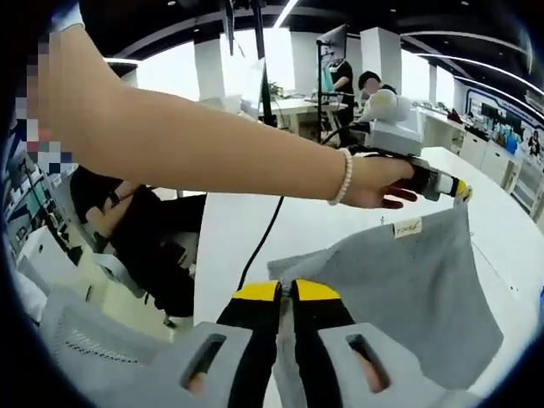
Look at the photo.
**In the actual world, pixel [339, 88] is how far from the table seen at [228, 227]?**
About 2.133 metres.

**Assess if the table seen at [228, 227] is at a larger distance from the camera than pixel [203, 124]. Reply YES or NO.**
YES.

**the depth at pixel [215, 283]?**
About 0.267 metres.

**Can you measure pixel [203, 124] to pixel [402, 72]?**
About 5.368 metres.

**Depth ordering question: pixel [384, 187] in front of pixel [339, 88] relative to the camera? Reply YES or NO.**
YES.

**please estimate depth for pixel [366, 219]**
About 0.337 metres.

